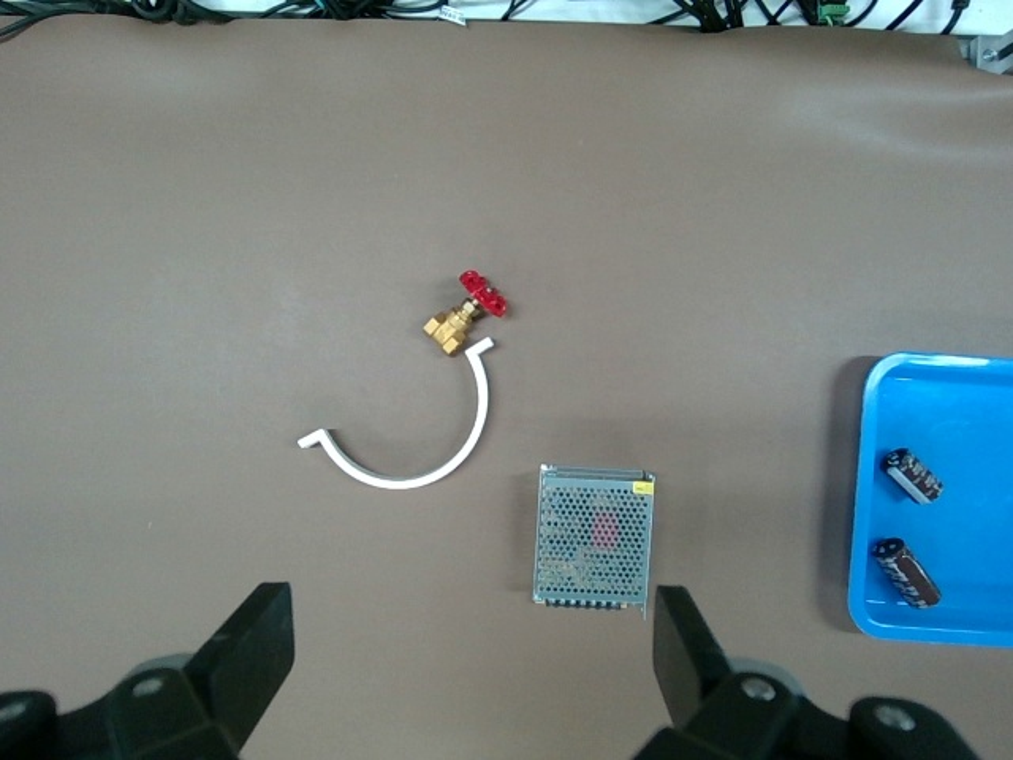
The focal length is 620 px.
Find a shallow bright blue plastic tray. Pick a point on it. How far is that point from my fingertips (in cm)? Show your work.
Where the fingertips would meet: pixel (473, 618), depth ≈ 16.4 cm
Shallow bright blue plastic tray: pixel (944, 407), depth ≈ 58.1 cm
Forward = object depth - fingertip depth = 58.1 - 16.4 = 41.7 cm
Right of the fingertips ≈ 42.3 cm
Down from the fingertips ≈ -4.2 cm
Straight-line distance = √(forward² + right² + down²) = √(41.7² + 42.3² + (-4.2)²) = 59.5 cm
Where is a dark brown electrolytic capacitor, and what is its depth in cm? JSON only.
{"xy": [891, 553], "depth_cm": 55.8}
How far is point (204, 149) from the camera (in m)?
0.57
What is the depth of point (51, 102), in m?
0.57
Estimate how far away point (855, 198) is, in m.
0.58
